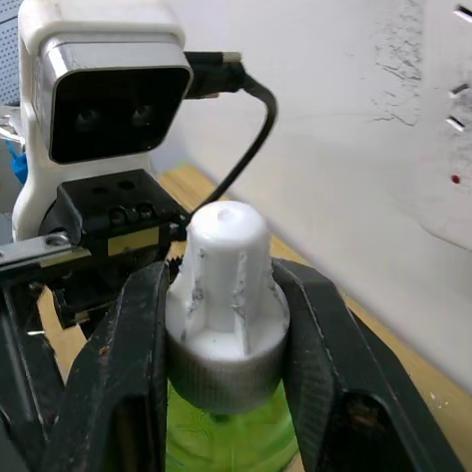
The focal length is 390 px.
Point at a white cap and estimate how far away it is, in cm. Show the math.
Position in the image: (227, 306)
Edge pixels: (227, 202), (227, 413)
Span in pixels = 413 - 202 = 211 px
True span ~ 4.2 cm
Depth = focal length * true span / span in pixels = 390 * 4.2 / 211 = 7.8 cm
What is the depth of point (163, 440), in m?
0.07
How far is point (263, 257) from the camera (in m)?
0.07
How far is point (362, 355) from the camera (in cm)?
6.3
